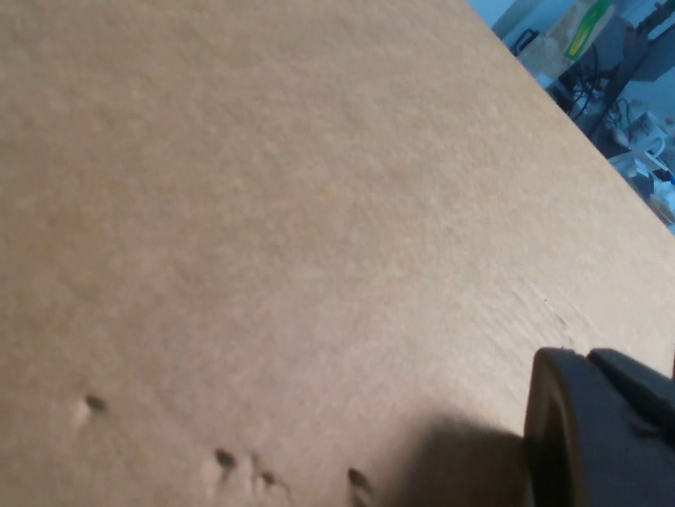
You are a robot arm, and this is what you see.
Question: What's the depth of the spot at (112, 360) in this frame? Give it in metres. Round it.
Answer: 0.08 metres

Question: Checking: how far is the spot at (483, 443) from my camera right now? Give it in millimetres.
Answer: 111 millimetres

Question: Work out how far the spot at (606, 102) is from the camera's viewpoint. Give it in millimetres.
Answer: 1902 millimetres

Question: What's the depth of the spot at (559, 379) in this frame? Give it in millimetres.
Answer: 102 millimetres

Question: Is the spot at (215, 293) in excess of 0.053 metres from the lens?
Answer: yes

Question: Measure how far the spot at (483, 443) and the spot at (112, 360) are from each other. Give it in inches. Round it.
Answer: 3 inches

